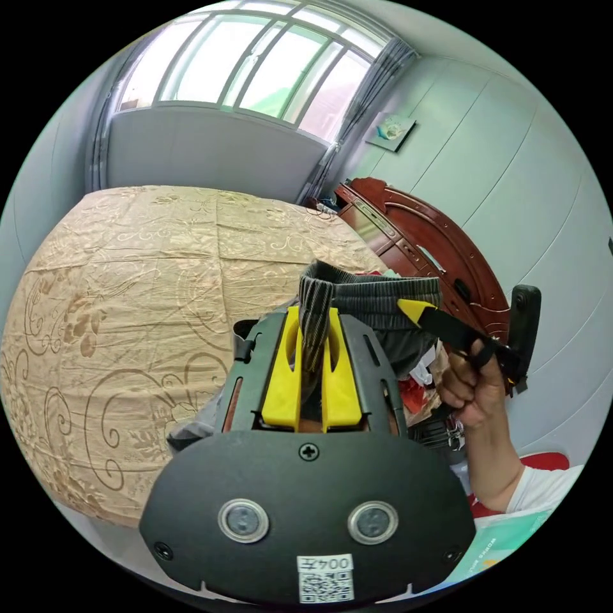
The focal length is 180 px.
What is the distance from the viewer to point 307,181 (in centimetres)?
192.9

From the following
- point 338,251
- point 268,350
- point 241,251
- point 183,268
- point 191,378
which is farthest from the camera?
point 338,251

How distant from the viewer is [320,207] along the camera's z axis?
5.479 feet

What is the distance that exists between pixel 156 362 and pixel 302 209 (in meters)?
1.593

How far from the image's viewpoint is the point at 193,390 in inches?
14.83

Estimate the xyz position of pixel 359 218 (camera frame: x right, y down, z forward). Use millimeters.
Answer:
(485, -869, 1520)

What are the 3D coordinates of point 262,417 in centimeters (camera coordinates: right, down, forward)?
(-1.8, 4.2, 6.3)

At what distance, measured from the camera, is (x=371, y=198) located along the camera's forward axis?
60.23 inches

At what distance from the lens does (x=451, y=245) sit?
1024 millimetres

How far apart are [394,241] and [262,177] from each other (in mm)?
1597

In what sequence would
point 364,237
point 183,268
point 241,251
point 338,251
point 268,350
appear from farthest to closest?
point 364,237, point 338,251, point 241,251, point 183,268, point 268,350

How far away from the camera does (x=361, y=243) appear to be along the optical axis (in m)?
1.390

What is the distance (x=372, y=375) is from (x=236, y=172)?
2.228 m

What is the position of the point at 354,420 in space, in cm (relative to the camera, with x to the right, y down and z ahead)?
(1.8, 4.2, 6.1)

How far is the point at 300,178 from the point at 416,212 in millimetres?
1442

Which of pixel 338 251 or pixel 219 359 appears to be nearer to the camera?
pixel 219 359

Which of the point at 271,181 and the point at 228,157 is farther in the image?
the point at 271,181

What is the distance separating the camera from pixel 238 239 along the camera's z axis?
82.6 centimetres

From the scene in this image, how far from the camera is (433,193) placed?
43.03 inches

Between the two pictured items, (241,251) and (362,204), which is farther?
(362,204)

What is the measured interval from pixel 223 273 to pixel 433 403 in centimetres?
119.1

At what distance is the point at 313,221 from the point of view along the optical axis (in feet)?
4.575

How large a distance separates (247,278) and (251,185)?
1.691m
